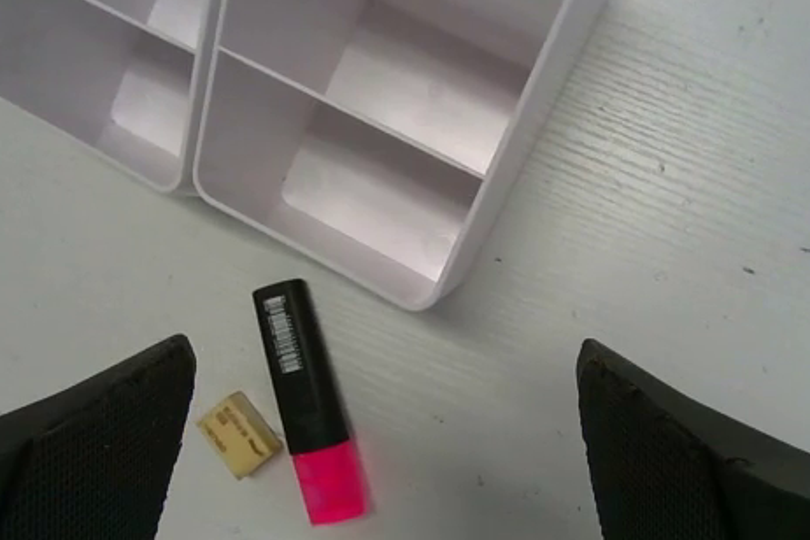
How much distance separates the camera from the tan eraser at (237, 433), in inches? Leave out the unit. 12.0
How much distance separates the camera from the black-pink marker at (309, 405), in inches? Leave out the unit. 11.4
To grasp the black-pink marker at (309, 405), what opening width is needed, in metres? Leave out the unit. 0.027
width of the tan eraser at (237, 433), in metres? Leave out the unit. 0.034
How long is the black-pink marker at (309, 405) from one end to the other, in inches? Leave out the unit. 4.1
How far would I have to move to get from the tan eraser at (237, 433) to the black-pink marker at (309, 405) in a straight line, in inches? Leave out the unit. 1.6
